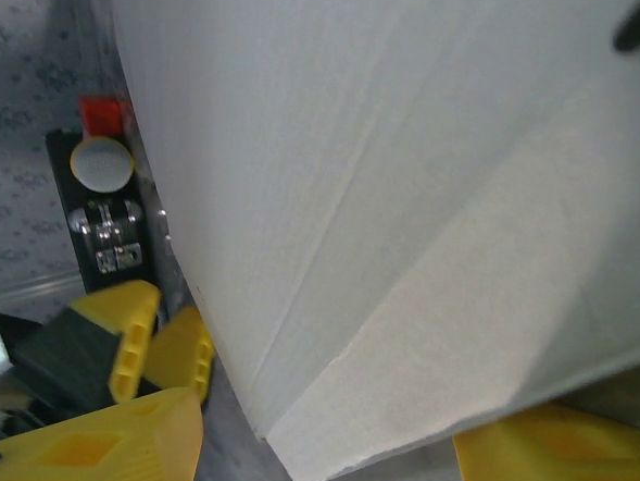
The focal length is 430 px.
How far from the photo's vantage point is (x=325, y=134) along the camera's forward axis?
109 mm

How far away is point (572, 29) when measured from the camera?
60mm

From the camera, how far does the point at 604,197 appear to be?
0.203ft

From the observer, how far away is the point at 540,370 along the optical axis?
7.6cm

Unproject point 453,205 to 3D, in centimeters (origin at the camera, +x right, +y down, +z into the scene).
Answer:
(2.6, -0.7, 8.3)

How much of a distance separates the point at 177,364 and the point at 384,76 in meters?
0.240

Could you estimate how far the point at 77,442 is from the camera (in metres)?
0.071

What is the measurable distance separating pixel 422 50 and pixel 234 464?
14.18 inches

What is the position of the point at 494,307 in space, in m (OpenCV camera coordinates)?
(0.034, 0.013, 0.081)

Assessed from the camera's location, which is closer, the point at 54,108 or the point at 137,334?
the point at 137,334

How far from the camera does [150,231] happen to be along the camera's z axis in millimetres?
419

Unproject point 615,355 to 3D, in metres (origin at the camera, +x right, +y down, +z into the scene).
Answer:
(0.046, 0.018, 0.065)

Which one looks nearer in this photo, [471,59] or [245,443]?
[471,59]

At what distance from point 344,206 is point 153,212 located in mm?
313

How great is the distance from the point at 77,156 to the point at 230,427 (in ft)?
0.898

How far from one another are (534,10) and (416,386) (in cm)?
8.1

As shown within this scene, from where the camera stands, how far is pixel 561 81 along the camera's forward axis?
6.3cm

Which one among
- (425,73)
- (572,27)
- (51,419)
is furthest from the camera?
(51,419)

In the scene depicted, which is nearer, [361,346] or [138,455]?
[138,455]

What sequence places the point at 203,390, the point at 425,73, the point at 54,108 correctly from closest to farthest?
the point at 425,73
the point at 203,390
the point at 54,108

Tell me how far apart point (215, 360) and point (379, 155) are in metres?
0.247

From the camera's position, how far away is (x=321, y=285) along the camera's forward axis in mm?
129

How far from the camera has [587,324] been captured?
2.66 inches
